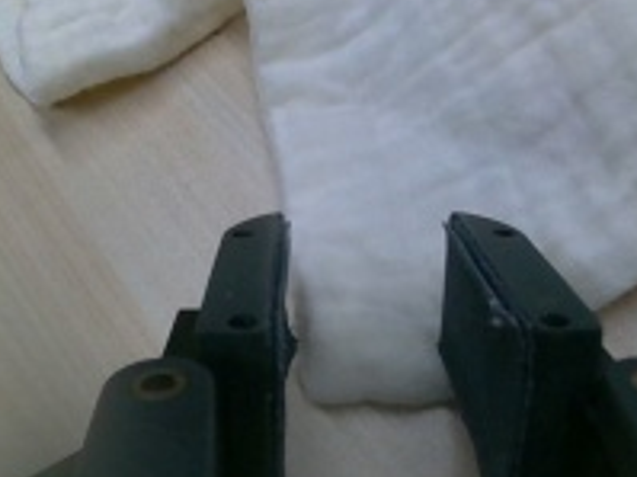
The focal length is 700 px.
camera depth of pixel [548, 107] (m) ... 0.123
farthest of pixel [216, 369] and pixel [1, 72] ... pixel [1, 72]
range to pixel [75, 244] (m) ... 0.135
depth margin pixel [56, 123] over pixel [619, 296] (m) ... 0.040
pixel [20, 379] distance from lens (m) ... 0.123
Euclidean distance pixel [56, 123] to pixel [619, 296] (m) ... 0.118
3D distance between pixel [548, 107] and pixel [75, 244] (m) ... 0.092
